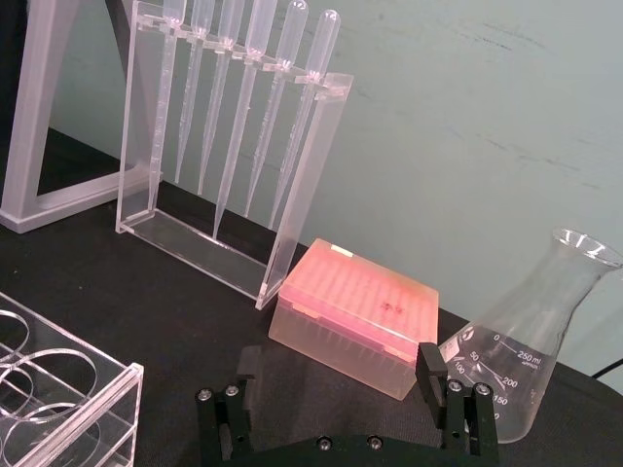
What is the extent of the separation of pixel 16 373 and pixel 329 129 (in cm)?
26.0

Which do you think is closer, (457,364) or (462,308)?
(457,364)

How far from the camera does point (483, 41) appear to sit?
58.2 cm

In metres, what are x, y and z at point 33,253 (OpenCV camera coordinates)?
(-0.226, 0.016, 0.310)

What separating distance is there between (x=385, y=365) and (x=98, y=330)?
0.700 feet

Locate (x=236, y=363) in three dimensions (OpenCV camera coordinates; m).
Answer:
(-0.056, 0.097, 0.286)

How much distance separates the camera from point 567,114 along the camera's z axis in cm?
59.9

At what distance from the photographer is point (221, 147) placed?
758mm

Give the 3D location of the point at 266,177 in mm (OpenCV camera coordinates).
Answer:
(-88, -112, 756)

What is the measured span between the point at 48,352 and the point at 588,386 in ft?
1.604

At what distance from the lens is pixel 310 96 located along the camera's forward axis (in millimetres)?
279

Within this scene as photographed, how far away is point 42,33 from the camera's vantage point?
0.863ft

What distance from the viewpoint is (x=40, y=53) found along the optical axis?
0.267 meters

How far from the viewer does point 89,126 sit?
2.775ft

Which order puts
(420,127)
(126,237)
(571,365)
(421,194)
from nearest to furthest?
(126,237) → (420,127) → (421,194) → (571,365)

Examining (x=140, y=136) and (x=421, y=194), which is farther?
(x=421, y=194)

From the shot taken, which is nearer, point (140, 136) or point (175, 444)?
point (175, 444)

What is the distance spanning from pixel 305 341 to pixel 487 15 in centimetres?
56.0

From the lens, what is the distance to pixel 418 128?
0.654 m

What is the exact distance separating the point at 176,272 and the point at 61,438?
0.218 metres

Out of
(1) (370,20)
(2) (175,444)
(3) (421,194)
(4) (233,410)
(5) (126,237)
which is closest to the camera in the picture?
(4) (233,410)

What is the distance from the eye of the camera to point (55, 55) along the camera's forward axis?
0.274 meters

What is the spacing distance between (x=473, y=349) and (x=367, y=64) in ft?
1.627
